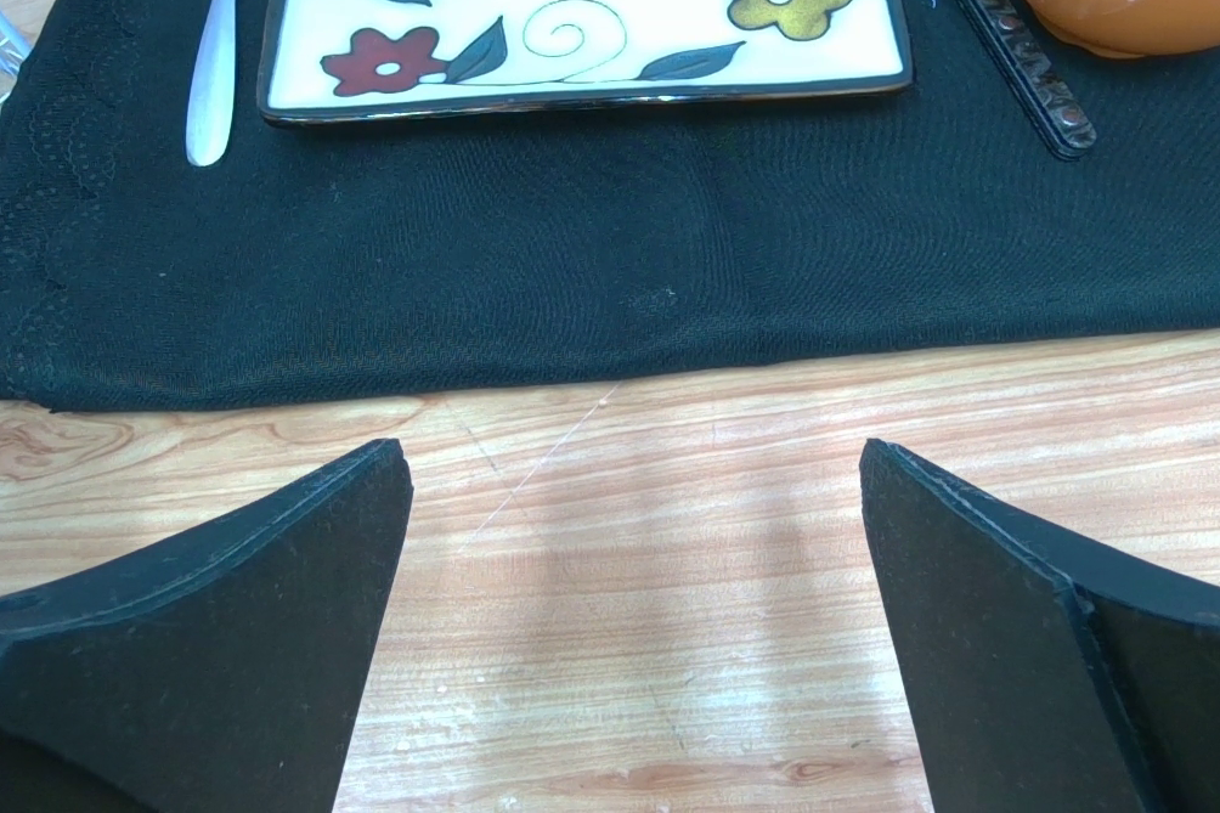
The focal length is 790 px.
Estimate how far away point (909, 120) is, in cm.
25.9
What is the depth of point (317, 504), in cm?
11.0
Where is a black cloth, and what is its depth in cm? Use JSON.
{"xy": [563, 246], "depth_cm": 23.6}
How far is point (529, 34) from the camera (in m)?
0.270
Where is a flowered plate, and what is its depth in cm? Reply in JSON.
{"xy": [422, 24], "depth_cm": 27.3}
